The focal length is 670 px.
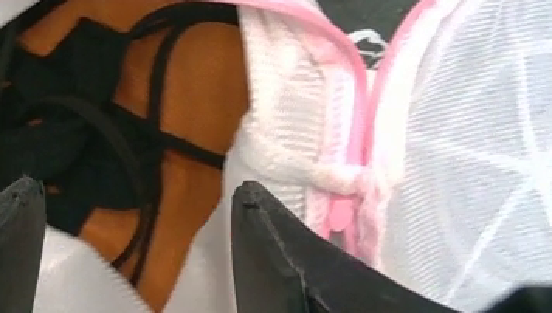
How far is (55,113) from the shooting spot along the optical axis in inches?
8.82

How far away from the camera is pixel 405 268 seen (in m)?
0.261

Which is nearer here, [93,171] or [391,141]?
[391,141]

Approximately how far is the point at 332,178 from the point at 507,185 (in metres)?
0.092

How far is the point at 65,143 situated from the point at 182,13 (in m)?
0.059

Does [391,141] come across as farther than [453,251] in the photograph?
No

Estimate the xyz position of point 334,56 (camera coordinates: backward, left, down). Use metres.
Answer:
(-0.200, -0.016, -0.029)

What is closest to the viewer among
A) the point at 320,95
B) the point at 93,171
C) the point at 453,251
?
the point at 320,95

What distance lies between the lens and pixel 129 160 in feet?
0.726

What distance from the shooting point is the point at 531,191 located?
0.262 metres

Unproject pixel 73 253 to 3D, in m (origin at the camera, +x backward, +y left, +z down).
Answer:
(-0.218, 0.067, 0.032)

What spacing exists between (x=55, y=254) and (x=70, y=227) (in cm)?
1.6

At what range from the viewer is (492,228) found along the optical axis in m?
0.262

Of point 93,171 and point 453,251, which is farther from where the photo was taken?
point 453,251

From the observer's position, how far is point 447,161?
0.259m

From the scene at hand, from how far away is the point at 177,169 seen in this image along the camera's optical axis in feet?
0.763

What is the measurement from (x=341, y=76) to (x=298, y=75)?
0.013 metres

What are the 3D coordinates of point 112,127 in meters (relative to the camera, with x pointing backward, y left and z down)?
(-0.221, 0.055, -0.010)

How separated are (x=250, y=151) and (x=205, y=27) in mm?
50

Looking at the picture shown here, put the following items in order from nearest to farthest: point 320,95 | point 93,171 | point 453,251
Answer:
1. point 320,95
2. point 93,171
3. point 453,251

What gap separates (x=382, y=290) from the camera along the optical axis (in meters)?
0.088

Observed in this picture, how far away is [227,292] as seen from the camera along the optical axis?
0.674 feet

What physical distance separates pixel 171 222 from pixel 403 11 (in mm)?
127
